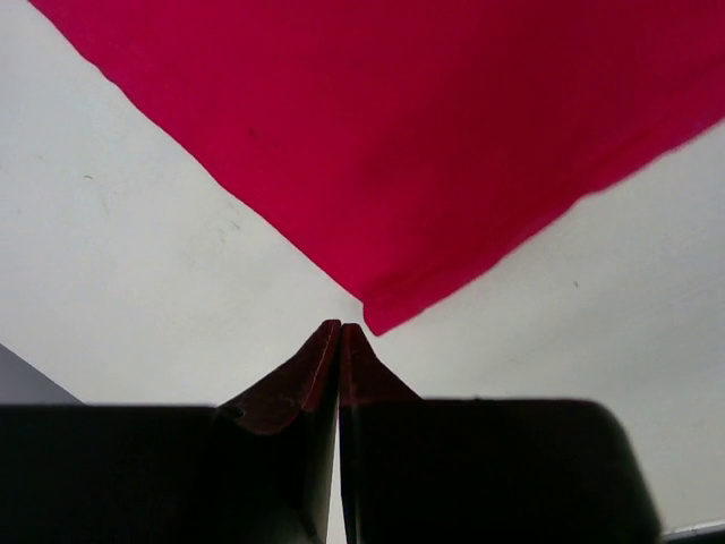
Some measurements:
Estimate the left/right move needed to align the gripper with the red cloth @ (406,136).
2.5 centimeters to the right
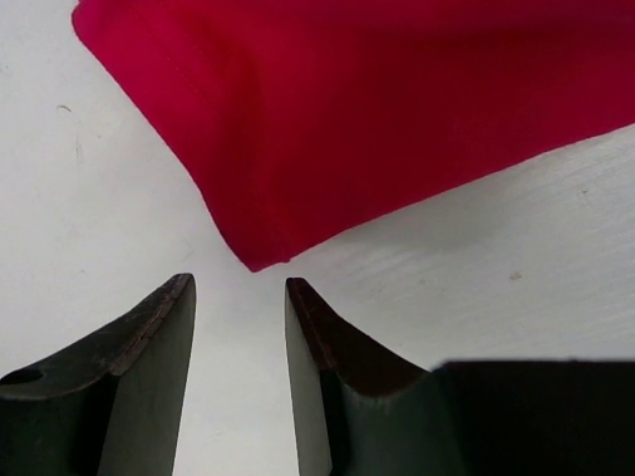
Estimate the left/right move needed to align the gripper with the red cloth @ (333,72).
2.6 centimeters to the right
